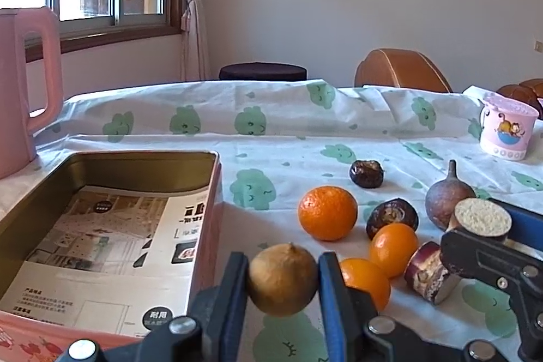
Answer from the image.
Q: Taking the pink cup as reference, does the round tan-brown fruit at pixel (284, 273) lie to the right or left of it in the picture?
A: left
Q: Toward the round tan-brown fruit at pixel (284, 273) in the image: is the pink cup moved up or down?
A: down
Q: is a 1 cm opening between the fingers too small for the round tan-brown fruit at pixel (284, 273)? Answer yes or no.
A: yes
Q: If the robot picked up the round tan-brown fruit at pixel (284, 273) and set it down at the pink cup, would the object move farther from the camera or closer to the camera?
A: farther
